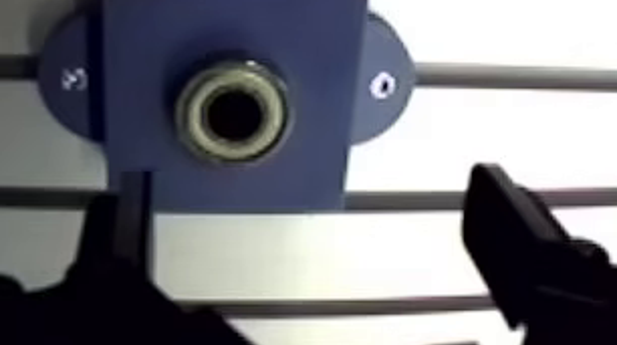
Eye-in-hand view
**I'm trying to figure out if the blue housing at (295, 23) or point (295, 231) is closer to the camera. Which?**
the blue housing at (295, 23)

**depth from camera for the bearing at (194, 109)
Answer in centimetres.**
~21.5 cm

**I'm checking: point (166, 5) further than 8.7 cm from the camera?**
yes

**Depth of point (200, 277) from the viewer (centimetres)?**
~28.6 cm

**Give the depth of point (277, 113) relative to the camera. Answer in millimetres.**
~222 mm

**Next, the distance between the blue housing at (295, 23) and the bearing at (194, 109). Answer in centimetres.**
~3.7 cm

